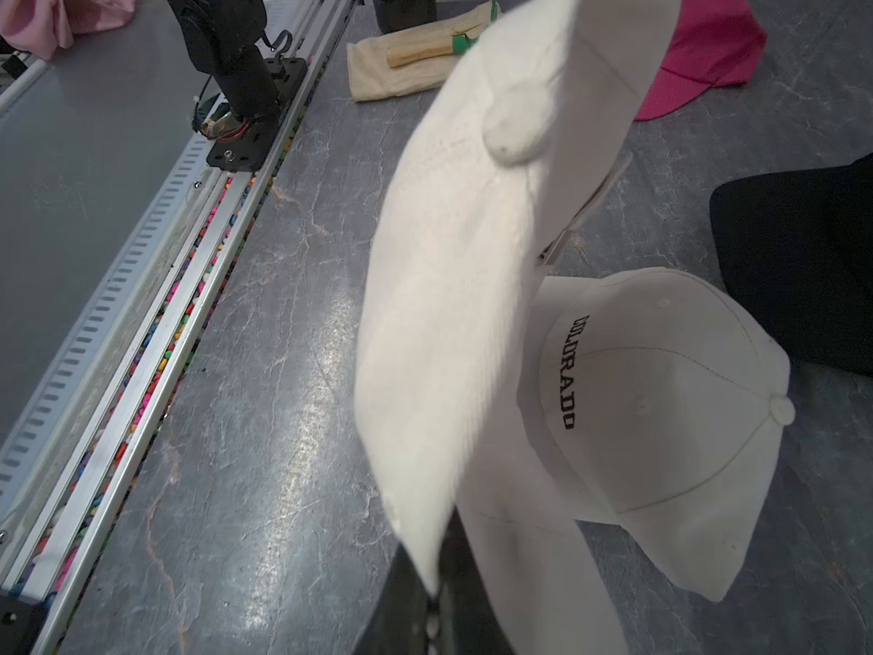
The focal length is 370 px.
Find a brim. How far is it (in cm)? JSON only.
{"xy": [791, 280], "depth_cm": 27.3}
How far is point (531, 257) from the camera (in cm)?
7.4
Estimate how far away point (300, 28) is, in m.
0.584
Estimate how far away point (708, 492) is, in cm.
17.3
